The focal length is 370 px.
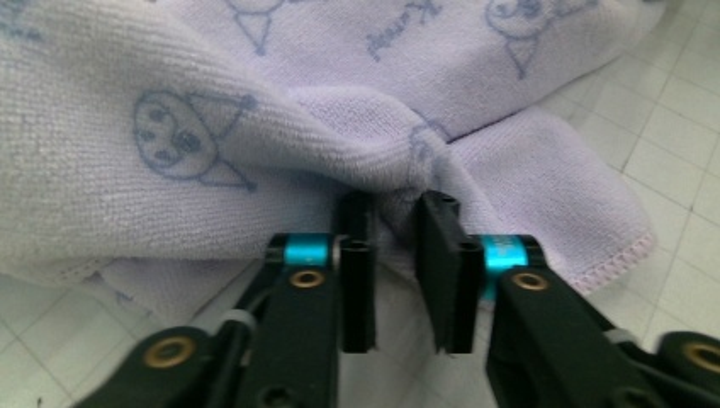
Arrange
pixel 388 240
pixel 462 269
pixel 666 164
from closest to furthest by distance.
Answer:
pixel 462 269
pixel 388 240
pixel 666 164

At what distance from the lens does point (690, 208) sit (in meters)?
0.124

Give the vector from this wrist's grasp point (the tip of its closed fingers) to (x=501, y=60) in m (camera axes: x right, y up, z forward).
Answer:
(0.034, 0.052, 0.000)

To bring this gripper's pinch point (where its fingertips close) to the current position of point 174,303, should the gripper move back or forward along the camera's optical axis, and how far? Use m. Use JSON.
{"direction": "back", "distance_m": 0.025}

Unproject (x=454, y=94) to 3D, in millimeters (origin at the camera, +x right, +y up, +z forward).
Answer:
(28, 33, 109)

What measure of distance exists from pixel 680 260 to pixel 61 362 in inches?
7.29

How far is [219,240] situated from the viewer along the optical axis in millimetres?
89

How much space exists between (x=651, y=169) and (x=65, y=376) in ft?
0.639

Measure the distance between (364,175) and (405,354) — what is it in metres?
0.051

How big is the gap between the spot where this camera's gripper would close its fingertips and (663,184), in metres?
0.099

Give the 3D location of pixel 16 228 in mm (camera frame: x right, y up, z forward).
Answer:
(-75, -5, 79)

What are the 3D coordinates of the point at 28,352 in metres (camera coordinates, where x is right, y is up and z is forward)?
(-0.091, -0.041, 0.100)

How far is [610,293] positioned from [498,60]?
0.074 metres

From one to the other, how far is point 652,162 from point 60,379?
7.81 inches

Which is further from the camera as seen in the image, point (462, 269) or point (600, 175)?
point (600, 175)

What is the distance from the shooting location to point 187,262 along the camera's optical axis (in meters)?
0.092

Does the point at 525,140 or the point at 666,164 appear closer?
the point at 525,140

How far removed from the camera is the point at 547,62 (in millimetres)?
123

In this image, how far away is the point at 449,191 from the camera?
0.324 ft

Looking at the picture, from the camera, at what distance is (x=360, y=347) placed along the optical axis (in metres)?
0.081

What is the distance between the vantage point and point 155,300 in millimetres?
88

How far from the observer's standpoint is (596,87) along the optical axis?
0.477 ft

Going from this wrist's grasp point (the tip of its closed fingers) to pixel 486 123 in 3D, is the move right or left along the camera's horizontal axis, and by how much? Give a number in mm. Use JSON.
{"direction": "right", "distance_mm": 31}

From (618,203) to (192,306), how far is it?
0.370ft

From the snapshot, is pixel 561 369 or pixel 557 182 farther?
pixel 557 182

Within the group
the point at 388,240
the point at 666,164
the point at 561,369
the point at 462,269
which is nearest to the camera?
the point at 561,369

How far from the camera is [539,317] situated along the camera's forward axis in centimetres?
6.1
